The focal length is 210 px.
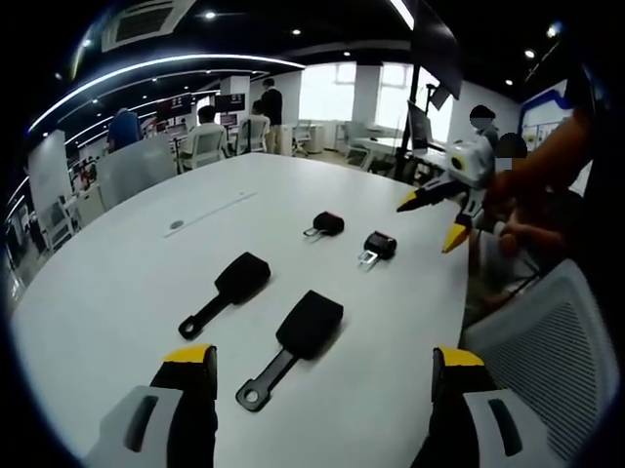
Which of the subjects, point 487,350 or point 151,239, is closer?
point 487,350

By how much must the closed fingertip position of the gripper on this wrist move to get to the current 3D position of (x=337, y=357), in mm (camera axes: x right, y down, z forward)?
(13, 59, 88)

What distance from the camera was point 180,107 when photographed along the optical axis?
2491mm

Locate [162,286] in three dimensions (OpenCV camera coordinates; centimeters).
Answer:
(-25.4, 5.8, 25.6)

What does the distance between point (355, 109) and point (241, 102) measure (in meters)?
2.46

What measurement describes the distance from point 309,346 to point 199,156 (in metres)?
2.53

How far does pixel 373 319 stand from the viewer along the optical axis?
0.25 meters

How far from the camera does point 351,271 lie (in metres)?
0.32

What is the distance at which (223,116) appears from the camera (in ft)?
9.54

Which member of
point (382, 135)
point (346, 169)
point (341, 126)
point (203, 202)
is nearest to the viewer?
point (203, 202)

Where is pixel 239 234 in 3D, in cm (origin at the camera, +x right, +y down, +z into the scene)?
(-16.0, -2.9, 38.0)

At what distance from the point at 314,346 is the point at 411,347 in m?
0.12

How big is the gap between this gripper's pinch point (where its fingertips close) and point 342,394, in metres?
0.10

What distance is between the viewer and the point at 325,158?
3852 millimetres

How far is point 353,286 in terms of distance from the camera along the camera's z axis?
292mm

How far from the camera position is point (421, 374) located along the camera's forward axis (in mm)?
183

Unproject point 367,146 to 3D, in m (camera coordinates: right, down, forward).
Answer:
(0.503, -1.135, 2.050)

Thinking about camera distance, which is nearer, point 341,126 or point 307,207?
point 307,207

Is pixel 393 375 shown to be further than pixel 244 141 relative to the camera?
No

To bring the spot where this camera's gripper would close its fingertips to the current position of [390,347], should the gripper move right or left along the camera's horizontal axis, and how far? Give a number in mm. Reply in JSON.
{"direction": "right", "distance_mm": 76}

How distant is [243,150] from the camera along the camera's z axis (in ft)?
8.53

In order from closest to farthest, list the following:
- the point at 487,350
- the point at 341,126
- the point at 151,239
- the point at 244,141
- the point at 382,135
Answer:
1. the point at 487,350
2. the point at 151,239
3. the point at 244,141
4. the point at 382,135
5. the point at 341,126

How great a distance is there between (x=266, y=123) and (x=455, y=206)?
290.0cm

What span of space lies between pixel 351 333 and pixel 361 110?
4.85 m

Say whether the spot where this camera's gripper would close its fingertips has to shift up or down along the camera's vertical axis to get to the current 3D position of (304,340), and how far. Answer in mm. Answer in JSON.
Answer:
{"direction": "down", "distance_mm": 34}

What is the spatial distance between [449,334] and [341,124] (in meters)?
4.86

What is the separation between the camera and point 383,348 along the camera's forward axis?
0.699 feet
